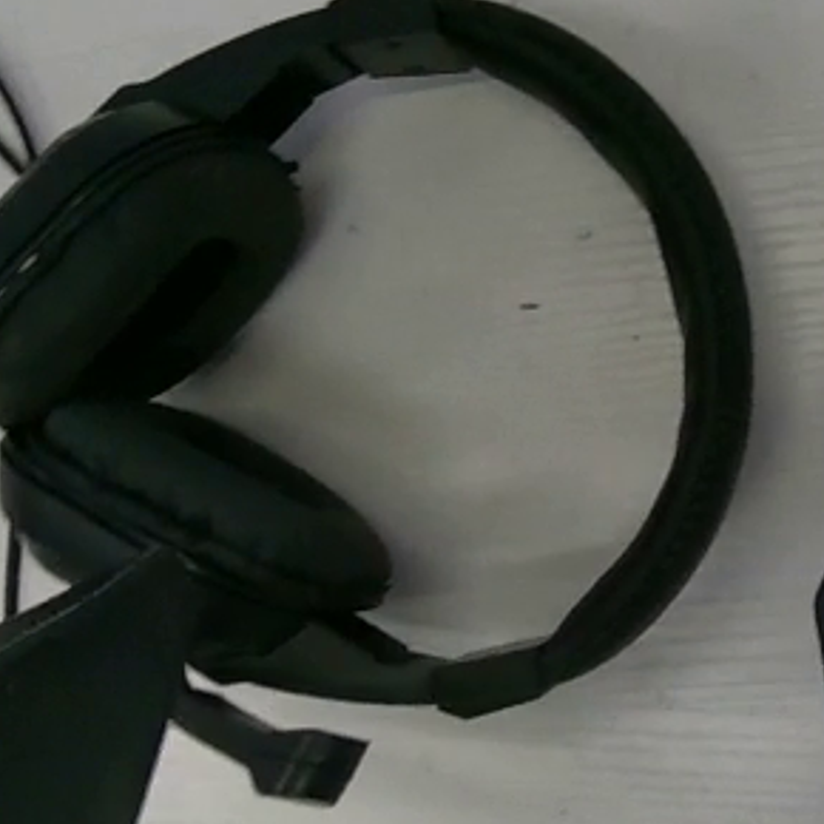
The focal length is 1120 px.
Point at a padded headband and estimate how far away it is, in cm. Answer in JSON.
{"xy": [268, 75], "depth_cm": 24.7}
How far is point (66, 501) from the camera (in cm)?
23.5
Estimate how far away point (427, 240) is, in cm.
27.9
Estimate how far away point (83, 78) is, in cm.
30.6
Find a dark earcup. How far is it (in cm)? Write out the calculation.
Location: (115, 478)
Opposite edges: (0, 476), (372, 528)
Size in pixels = sqrt((372 - 0)^2 + (528 - 476)^2) = 376 px
Actual size ≈ 8.1 cm
Distance = focal length * actual size / size in pixels = 1120 * 8.1 / 376 = 24.1 cm
